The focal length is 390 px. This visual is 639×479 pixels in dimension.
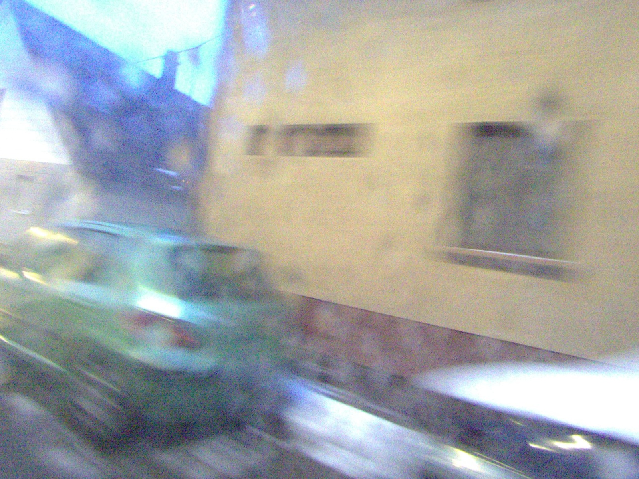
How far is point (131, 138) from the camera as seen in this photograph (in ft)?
41.3

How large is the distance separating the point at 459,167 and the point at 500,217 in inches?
29.4

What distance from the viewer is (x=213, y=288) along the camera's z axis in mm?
3444

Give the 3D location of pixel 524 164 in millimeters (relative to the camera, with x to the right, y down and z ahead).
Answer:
(2358, -831, 4460)

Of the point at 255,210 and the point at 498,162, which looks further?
the point at 255,210

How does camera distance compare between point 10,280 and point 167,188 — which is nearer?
point 10,280

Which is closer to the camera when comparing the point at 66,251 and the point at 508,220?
the point at 66,251

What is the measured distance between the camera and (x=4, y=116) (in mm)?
11369

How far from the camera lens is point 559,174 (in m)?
4.28

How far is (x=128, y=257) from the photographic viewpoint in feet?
9.86

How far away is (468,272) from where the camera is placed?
4.47 metres

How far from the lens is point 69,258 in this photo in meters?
3.45

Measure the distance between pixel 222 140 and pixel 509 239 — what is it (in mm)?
4615

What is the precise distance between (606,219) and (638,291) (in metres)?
0.73

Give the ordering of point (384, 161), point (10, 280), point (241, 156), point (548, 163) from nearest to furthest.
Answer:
1. point (10, 280)
2. point (548, 163)
3. point (384, 161)
4. point (241, 156)

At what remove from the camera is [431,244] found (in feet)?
15.4

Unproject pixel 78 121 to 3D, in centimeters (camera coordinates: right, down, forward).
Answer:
(-641, -301, 1089)

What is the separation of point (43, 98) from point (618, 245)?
1305cm

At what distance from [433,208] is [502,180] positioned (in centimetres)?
84

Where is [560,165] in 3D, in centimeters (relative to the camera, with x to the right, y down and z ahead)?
(270, -80, 432)

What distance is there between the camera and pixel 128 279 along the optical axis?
9.49 ft

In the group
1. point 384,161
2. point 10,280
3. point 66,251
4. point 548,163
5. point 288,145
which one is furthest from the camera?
point 288,145

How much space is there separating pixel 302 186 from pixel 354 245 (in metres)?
1.16
